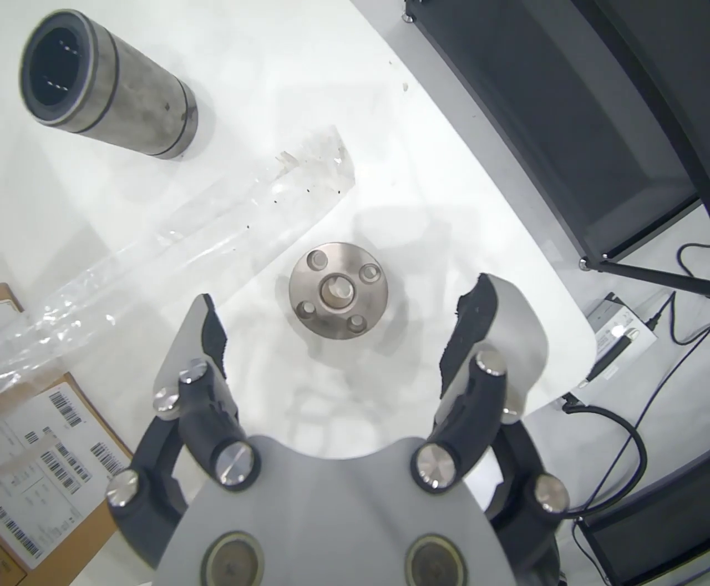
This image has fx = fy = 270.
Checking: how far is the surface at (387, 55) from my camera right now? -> around 139 mm
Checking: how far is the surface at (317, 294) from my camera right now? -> around 148 mm
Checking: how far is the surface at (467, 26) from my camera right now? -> around 579 mm
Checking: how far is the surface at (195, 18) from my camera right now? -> around 150 mm
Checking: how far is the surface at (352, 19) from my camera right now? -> around 137 mm
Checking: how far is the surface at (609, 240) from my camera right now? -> around 598 mm
